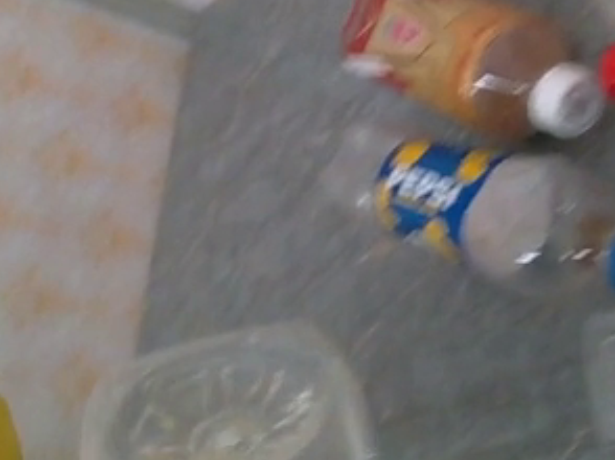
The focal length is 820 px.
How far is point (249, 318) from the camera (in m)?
0.627
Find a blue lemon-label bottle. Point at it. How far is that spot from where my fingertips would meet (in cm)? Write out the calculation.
Where the fingertips would meet: at (421, 430), depth ≈ 9.3 cm
Blue lemon-label bottle: at (524, 218), depth ≈ 36.2 cm
Ahead = object depth − fingertip depth = 36.2 − 9.3 = 26.9 cm
Right of the fingertips ≈ 4.6 cm
Down from the fingertips ≈ 0.7 cm
Total distance = √(ahead² + right² + down²) = √(26.9² + 4.6² + 0.7²) = 27.3 cm
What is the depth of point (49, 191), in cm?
81.6
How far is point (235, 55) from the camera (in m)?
0.787
